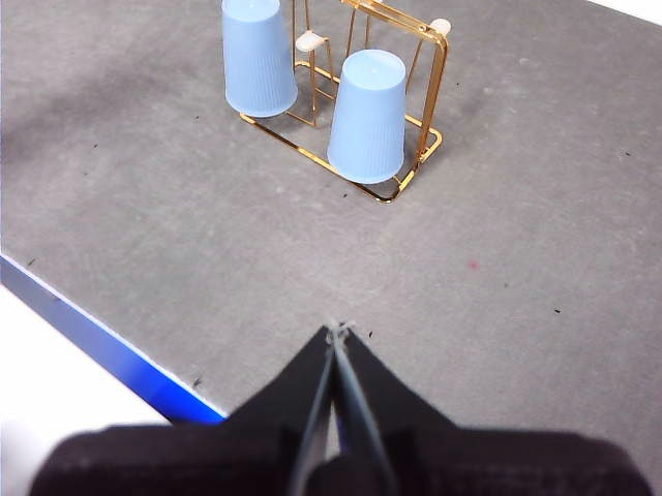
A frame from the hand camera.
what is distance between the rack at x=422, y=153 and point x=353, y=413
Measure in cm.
Just about 45.6 centimeters.
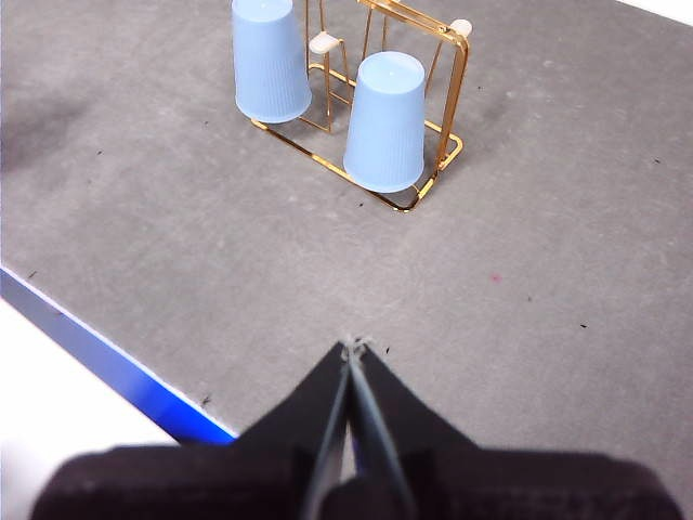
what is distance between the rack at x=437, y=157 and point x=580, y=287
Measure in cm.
Just about 19.4 centimeters.
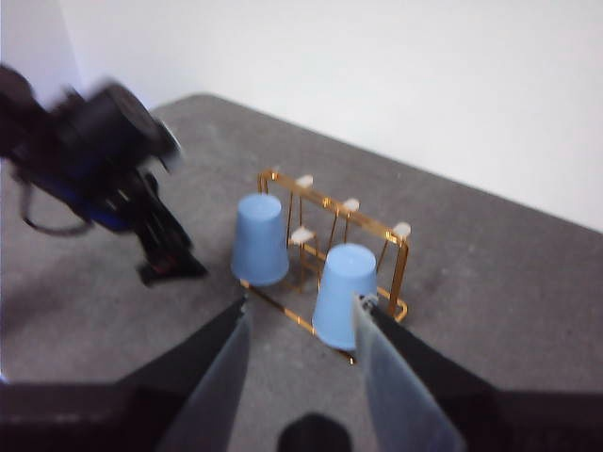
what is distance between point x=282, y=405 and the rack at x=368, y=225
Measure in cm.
Just about 23.1 centimeters.
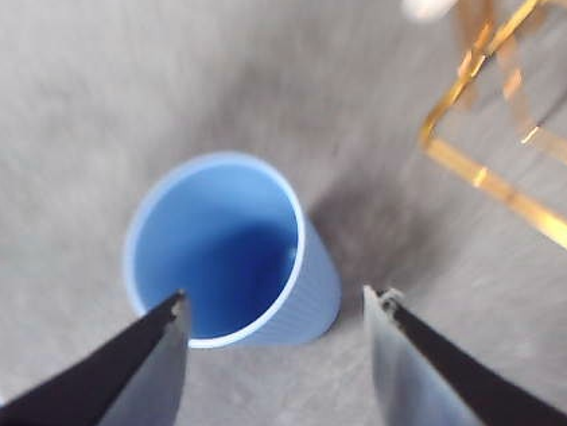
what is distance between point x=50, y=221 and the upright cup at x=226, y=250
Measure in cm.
Just about 16.6 centimeters.
